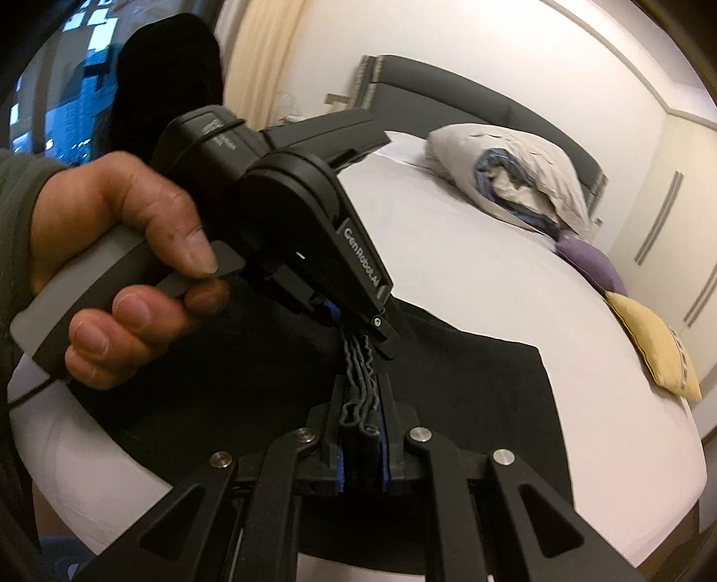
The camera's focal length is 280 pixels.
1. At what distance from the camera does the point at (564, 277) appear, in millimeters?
about 724 millimeters
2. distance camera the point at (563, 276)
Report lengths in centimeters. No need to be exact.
about 73 centimeters
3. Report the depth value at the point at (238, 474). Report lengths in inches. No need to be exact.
about 3 inches
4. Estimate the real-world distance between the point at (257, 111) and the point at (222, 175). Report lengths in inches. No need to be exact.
about 75 inches
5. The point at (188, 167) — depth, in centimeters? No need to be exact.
about 10 centimeters
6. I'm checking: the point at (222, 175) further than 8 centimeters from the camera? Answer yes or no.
yes
